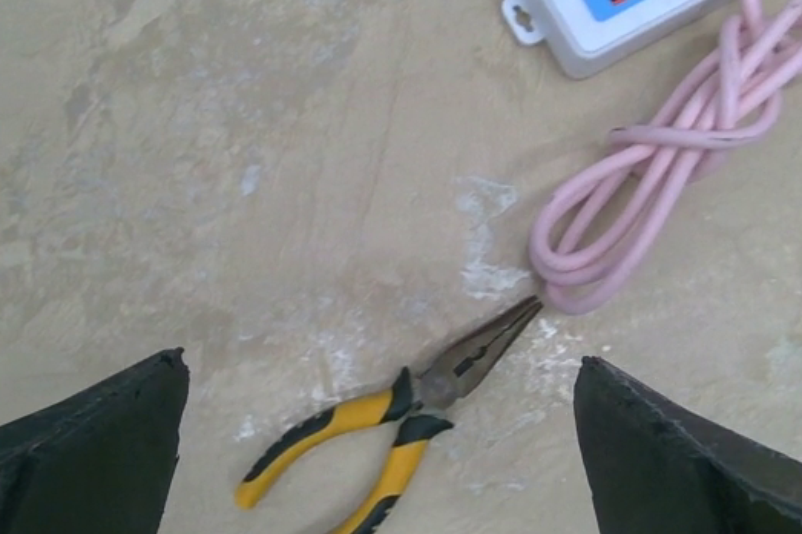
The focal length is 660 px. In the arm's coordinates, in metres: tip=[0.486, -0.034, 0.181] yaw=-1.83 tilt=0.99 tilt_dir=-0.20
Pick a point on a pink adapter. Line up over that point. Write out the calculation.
Pink adapter: at (719, 112)
Where the gripper would land: (424, 362)
Offset right in the picture ≈ 0.119 m
Offset up in the picture ≈ 0.098 m
Picture right, in the arm's axes = (cos(yaw), sin(yaw)) = (cos(-1.83), sin(-1.83)) = (-0.256, -0.967)
Picture up, in the arm's axes = (-sin(yaw), cos(yaw)) = (0.967, -0.256)
Move = offset right × picture right + offset up × picture up = 0.119 × (-0.256, -0.967) + 0.098 × (0.967, -0.256) = (0.064, -0.140) m
New position = tip + move = (0.486, -0.034) + (0.064, -0.140) = (0.550, -0.174) m
Distance to move = √(0.064² + (-0.140)²) = 0.154 m
Lined up already (within 0.02 m)? 0.154 ≥ 0.02, so no
